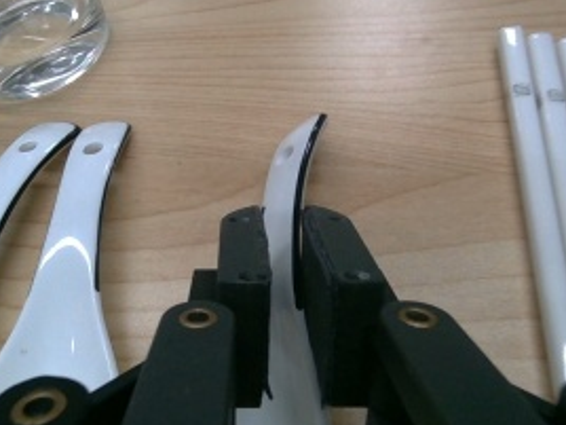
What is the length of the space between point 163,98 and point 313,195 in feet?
0.231

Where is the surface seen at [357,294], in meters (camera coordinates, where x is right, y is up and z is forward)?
(0.012, -0.013, 0.073)

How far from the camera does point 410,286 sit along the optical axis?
0.122m

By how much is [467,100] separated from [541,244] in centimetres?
5.6

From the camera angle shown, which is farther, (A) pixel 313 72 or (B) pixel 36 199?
(A) pixel 313 72

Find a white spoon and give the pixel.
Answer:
[294, 176]

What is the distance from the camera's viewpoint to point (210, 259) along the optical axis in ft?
0.423

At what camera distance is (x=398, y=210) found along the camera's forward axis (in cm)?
13.5

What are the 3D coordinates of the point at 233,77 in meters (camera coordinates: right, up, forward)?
(-0.019, 0.050, 0.171)

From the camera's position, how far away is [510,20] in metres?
0.180

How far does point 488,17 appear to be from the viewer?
0.593ft

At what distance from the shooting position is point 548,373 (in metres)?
0.109

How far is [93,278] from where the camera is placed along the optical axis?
113mm

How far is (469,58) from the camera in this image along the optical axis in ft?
0.555

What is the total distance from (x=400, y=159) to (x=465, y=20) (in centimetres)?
7.5

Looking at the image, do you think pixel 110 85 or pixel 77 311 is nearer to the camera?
pixel 77 311

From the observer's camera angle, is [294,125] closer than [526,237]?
No

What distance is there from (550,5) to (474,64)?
4.6cm
